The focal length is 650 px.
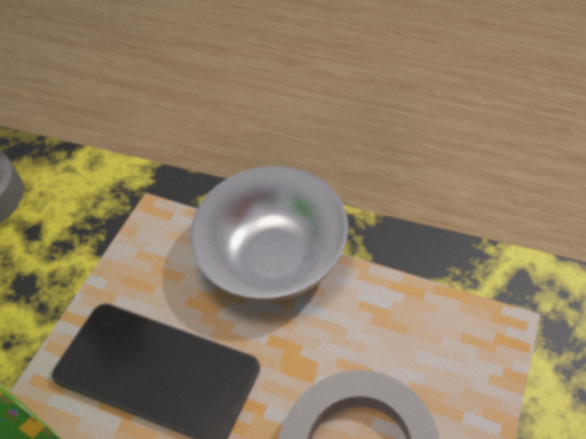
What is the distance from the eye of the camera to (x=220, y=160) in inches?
57.32

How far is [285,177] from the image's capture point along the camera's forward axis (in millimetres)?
590

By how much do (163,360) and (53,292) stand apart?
12.4cm

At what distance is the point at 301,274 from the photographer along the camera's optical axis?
56.9 centimetres

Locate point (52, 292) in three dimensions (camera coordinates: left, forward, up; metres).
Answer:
(0.202, 0.585, -0.061)

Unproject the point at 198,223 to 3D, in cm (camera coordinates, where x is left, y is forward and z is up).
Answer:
(7.8, 56.4, -0.3)

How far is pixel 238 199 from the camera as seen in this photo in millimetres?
595

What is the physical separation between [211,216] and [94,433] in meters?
0.191

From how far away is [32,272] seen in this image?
59.8 cm

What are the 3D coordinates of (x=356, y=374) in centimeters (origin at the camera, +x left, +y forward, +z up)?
(-4.9, 49.6, -11.7)

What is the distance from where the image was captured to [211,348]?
535 mm

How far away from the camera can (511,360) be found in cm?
51.6

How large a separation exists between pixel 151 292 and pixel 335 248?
161mm

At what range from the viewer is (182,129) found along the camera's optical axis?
1514 millimetres

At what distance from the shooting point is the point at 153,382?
52.3 centimetres
